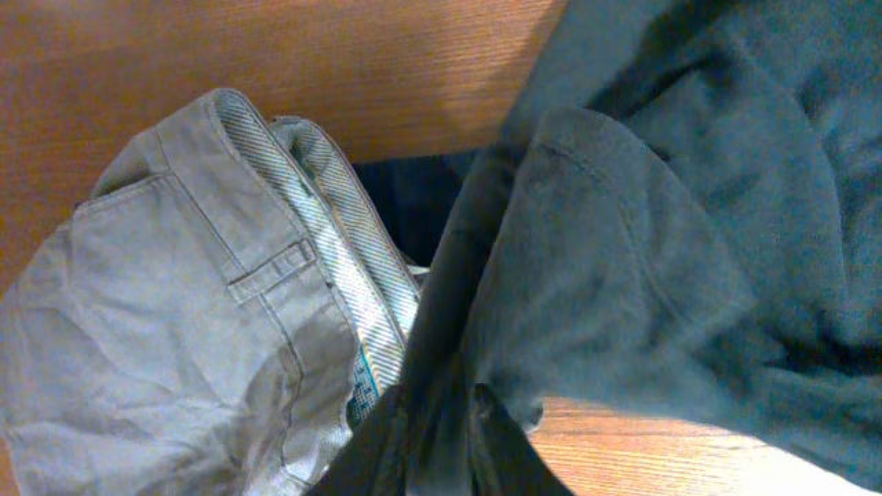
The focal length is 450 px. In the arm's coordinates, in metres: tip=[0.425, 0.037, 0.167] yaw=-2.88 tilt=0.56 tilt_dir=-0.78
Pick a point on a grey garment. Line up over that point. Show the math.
Grey garment: pixel (179, 324)
Where the gripper would land: (438, 407)
Gap right in the picture: about -0.158 m
Gap up in the picture: about 0.000 m
Picture right, in the arm's axes = (cos(yaw), sin(yaw)) = (cos(-2.88), sin(-2.88)) = (-0.966, -0.259)
Picture up, in the arm's axes = (-sin(yaw), cos(yaw)) = (0.259, -0.966)
Move = gap right * picture right + gap up * picture up = -0.158 * (-0.966, -0.259) + 0.000 * (0.259, -0.966) = (0.153, 0.041) m
New position = tip + move = (0.425, 0.037) + (0.153, 0.041) = (0.578, 0.078) m
Length of the move = sqrt(0.153^2 + 0.041^2) = 0.158 m
Lined up before moving (within 0.02 m)? 0.158 >= 0.02, so no
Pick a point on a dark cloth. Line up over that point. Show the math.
Dark cloth: pixel (653, 284)
Where the gripper would land: (438, 407)
Gap right in the picture: about 0.061 m
Gap up in the picture: about 0.021 m
Picture right, in the arm's axes = (cos(yaw), sin(yaw)) = (cos(-2.88), sin(-2.88)) = (-0.966, -0.259)
Picture up, in the arm's axes = (-sin(yaw), cos(yaw)) = (0.259, -0.966)
Move = gap right * picture right + gap up * picture up = 0.061 * (-0.966, -0.259) + 0.021 * (0.259, -0.966) = (-0.053, -0.036) m
New position = tip + move = (0.425, 0.037) + (-0.053, -0.036) = (0.372, 0.001) m
Length of the move = sqrt((-0.053)^2 + (-0.036)^2) = 0.064 m
Lined up before moving (within 0.02 m)? 0.064 >= 0.02, so no
